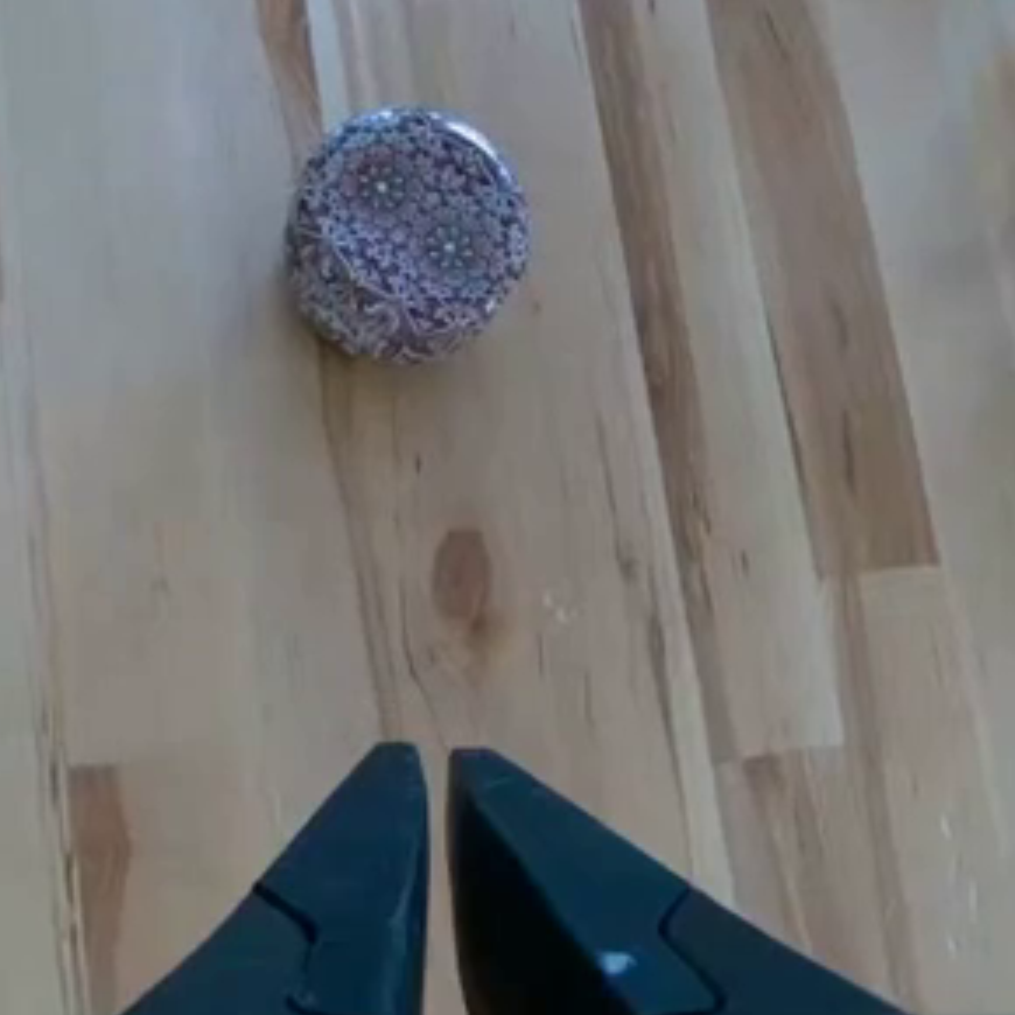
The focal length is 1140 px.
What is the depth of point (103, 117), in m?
0.320
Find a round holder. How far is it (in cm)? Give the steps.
Location: (411, 222)
Edge pixels: (409, 110), (409, 362)
Span in the image = 362 - 110 = 252 px
Actual span: about 6.5 cm
Depth = focal length * actual span / span in the image = 1140 * 6.5 / 252 = 29.4 cm
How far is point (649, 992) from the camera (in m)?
0.061
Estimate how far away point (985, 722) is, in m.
0.344
